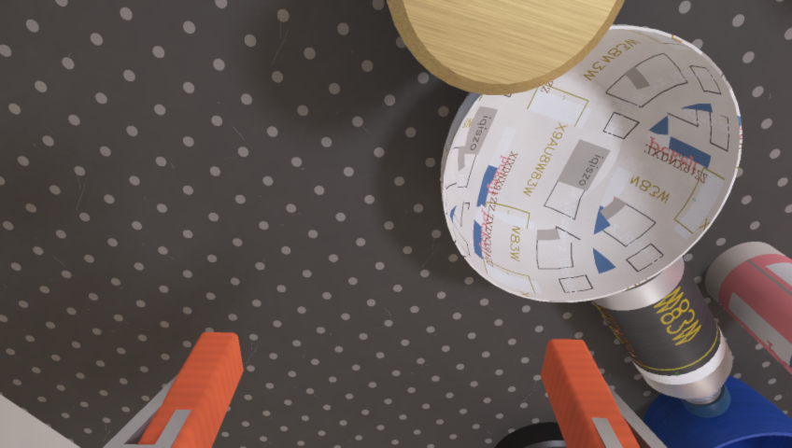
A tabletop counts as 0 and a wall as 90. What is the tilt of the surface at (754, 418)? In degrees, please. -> 85 degrees
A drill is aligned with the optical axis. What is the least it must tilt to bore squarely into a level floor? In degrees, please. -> 28 degrees
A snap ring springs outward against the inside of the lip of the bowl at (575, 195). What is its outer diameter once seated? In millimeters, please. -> 132 mm
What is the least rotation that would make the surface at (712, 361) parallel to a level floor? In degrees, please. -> 23 degrees
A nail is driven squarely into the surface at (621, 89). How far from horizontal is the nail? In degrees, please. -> 50 degrees
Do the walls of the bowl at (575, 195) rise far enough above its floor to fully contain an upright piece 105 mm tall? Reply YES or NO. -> NO
